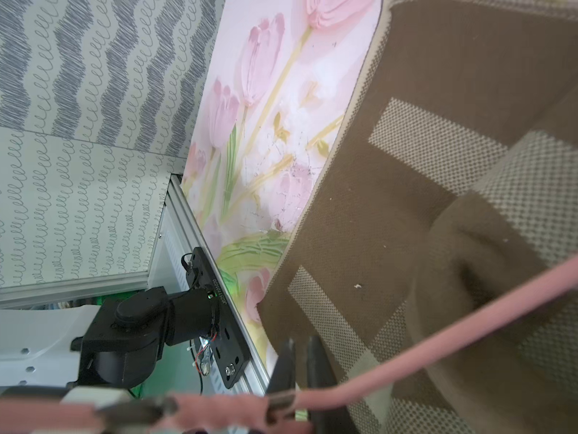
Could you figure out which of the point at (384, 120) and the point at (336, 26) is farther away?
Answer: the point at (336, 26)
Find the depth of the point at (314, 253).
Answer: approximately 0.219 m
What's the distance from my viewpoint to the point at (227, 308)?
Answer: approximately 0.348 m
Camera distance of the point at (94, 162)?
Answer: approximately 0.461 m
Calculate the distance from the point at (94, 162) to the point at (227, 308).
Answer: approximately 0.364 m
